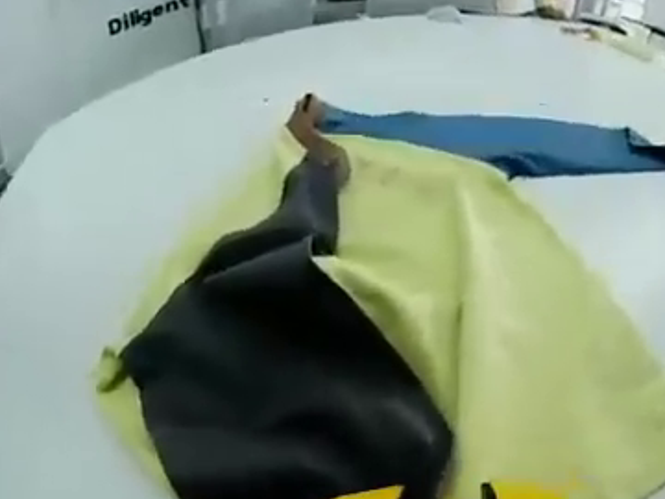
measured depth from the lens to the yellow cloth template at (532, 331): 7.1 inches
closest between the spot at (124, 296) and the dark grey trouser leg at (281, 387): the dark grey trouser leg at (281, 387)
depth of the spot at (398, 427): 5.6 inches
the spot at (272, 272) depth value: 7.4 inches
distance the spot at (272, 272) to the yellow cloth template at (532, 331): 5.3 inches
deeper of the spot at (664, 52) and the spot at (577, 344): the spot at (664, 52)
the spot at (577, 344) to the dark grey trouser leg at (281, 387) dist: 5.9 inches
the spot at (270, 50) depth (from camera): 30.7 inches
